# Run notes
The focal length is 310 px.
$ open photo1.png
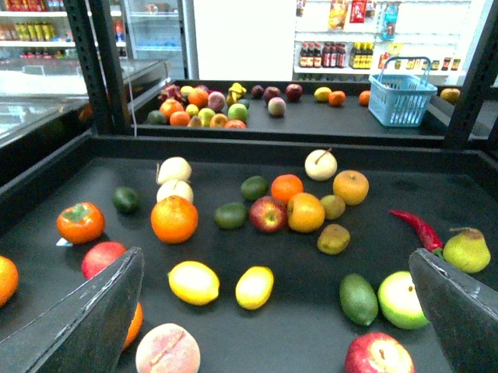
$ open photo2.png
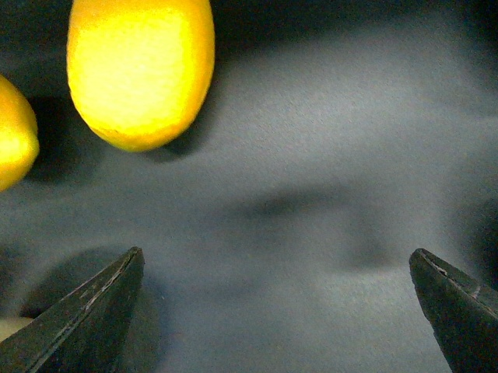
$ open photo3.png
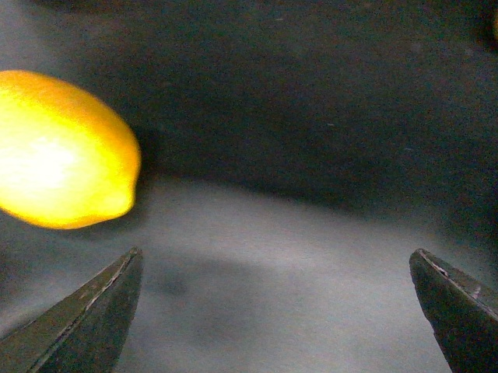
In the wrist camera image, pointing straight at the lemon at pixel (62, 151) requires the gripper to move up.
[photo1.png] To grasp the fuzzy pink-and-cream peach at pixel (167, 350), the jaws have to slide left.
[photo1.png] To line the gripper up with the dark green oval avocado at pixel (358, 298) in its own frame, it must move 32.2 centimetres down.
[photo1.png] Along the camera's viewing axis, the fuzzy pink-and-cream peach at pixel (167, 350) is 38.3 centimetres out.
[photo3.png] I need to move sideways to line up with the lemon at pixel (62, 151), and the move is 8.7 centimetres to the left.
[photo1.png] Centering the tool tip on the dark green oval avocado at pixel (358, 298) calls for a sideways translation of 16.3 centimetres to the right.
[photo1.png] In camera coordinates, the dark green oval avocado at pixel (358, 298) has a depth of 48.6 centimetres.
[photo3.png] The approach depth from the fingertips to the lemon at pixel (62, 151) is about 4.6 centimetres.
